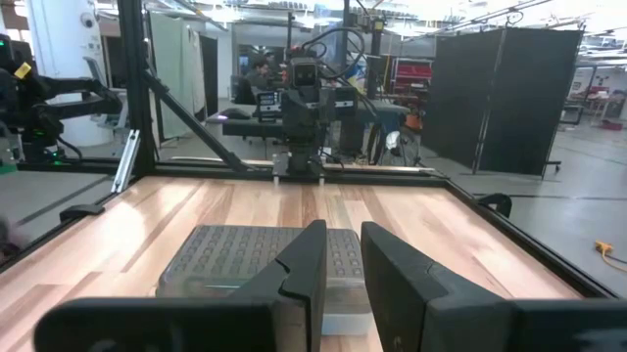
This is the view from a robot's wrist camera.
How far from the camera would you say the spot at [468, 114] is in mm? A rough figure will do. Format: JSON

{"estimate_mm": 4172}

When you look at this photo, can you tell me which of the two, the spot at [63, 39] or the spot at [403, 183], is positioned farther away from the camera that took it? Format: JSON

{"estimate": "spot at [63, 39]"}

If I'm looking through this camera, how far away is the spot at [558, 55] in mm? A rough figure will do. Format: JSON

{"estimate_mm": 3531}

